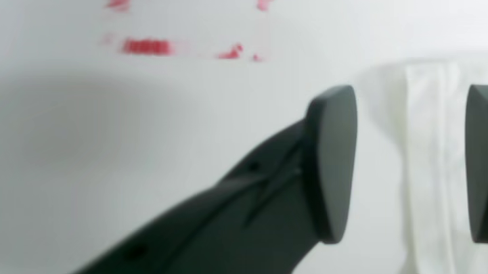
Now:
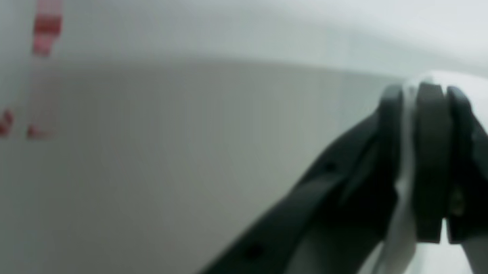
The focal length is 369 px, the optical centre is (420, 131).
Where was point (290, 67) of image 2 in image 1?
[419, 23]
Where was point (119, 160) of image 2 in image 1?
[307, 81]
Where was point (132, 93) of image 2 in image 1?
[316, 37]
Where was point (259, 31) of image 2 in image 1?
out of view
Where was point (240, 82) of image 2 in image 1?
[386, 32]
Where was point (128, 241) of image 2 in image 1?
hidden
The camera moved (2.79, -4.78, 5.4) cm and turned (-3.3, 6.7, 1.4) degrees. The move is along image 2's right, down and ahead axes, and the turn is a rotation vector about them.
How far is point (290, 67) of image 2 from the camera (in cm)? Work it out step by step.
Match in image 1: (419, 23)
Lens distortion: small
Corrected for the turn = (419, 23) rotated by (3.3, -6.7, -1.4) degrees = (372, -1)
Shift in x = 372 - 290 = 82 px
Pixels from centre = 372 - 420 = -48 px
Depth = (focal length * move right - pixels from centre * move ahead) / shift = (369 * 2.79 - (-48) * 5.4) / 82 = (1029.51 - (-259.2)) / 82 = 1288.71 / 82 = 15.7 cm
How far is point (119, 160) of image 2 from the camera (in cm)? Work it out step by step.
Match in image 1: (307, 81)
Lens distortion: small
Corrected for the turn = (307, 81) rotated by (3.3, -6.7, -1.4) degrees = (255, 60)
Shift in x = 255 - 119 = 136 px
Pixels from centre = 255 - 420 = -165 px
Depth = (focal length * move right - pixels from centre * move ahead) / shift = (369 * 2.79 - (-165) * 5.4) / 136 = (1029.51 - (-891)) / 136 = 1920.51 / 136 = 14.1 cm
